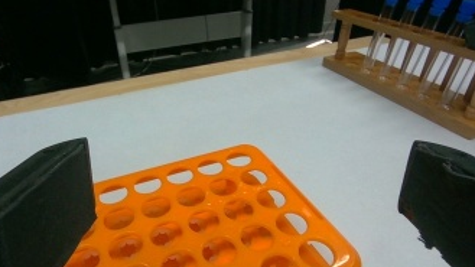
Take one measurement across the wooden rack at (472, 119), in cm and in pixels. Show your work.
True size ≈ 9.1 cm
Opposite edges: (411, 110), (432, 31)
Apparent size = √((432 − 411)² + (110 − 31)²) = 82 px
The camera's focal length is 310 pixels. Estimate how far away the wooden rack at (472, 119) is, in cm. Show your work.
Distance = focal length × true size ÷ apparent size = 310 × 9.1 ÷ 82 = 34.4 cm
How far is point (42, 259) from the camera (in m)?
0.066
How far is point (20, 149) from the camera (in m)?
0.328
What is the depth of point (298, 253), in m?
0.163
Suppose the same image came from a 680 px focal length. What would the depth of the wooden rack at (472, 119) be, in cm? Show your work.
Distance = focal length × true size ÷ apparent size = 680 × 9.1 ÷ 82 = 75.5 cm
